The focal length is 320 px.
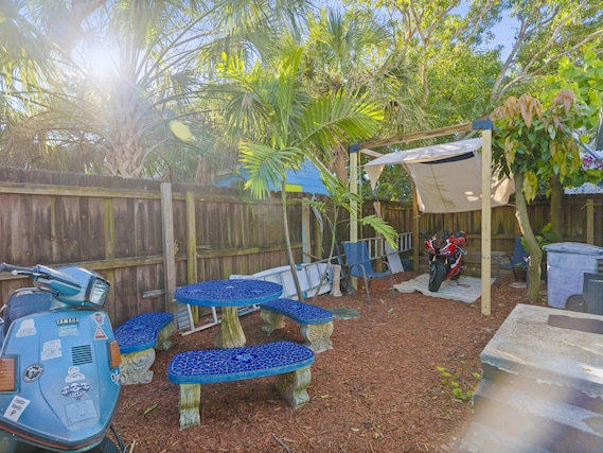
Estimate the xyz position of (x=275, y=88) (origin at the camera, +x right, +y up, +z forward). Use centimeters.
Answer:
(-29, 148, 343)

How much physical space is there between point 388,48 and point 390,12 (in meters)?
1.32

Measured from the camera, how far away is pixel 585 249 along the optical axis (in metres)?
4.00

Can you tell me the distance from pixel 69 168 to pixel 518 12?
1065 centimetres

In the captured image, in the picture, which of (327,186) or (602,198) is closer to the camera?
(327,186)

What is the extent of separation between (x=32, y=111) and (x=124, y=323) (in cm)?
336

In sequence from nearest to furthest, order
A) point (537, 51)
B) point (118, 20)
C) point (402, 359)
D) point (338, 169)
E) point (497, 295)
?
point (402, 359) → point (118, 20) → point (497, 295) → point (338, 169) → point (537, 51)

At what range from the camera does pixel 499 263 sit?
5435 mm

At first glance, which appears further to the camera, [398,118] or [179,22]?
[398,118]

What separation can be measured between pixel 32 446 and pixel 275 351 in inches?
48.1

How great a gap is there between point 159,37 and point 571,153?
17.0ft

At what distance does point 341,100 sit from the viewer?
3439mm

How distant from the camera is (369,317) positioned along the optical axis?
3811 mm

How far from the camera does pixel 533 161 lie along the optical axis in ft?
14.1

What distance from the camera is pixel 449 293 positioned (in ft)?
16.4

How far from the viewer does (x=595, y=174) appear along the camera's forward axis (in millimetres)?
4678

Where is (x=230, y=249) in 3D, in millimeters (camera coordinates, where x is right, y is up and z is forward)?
(-879, -287, 3897)

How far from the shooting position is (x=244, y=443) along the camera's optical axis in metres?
1.68

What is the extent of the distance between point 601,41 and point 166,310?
1016cm

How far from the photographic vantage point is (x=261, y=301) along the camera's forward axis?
2.38 metres

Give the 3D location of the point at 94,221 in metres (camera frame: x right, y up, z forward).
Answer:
(-1.81, 0.05, 2.71)

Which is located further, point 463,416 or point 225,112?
point 225,112

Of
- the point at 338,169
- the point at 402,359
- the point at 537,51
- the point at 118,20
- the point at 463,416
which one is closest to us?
the point at 463,416
